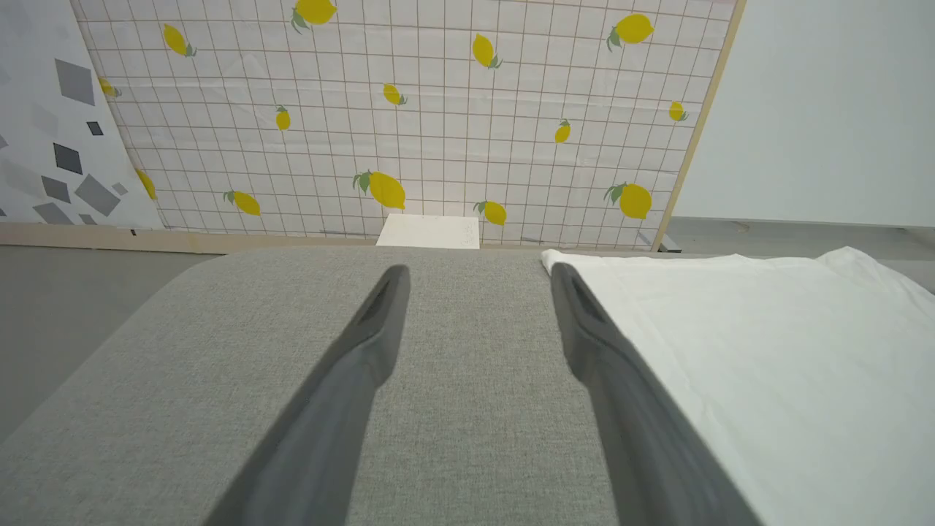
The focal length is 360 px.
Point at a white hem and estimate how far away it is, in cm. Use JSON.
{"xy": [767, 351], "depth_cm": 25.1}
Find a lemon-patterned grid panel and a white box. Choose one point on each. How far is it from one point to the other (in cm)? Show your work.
Lemon-patterned grid panel: pixel (409, 109), depth ≈ 74.8 cm
White box: pixel (430, 231), depth ≈ 82.5 cm
Difference in the image plane ≈ 25.2 cm
Depth difference = 82.5 - 74.8 = 7.7 cm
Total distance = √(difference in the image plane² + depth difference²) = √(25.2² + 7.7²) = 26.4 cm
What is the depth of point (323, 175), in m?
0.827
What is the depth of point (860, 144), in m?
0.961
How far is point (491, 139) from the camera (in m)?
0.783
